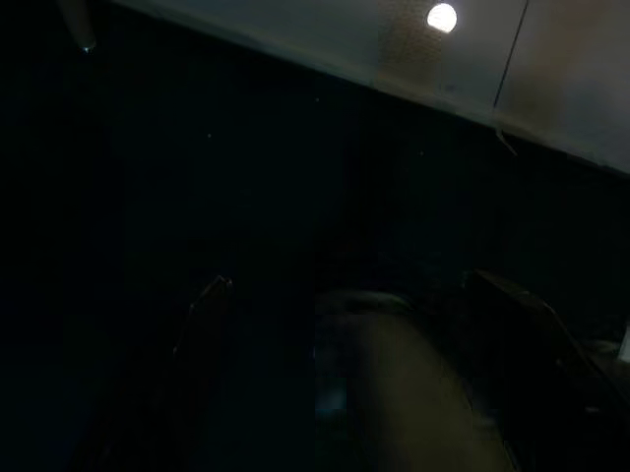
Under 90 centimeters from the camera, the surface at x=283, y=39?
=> yep
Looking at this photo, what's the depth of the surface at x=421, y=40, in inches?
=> ~26.6 inches
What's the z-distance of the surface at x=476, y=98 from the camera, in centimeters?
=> ~69.3 centimeters
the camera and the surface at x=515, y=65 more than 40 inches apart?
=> nope
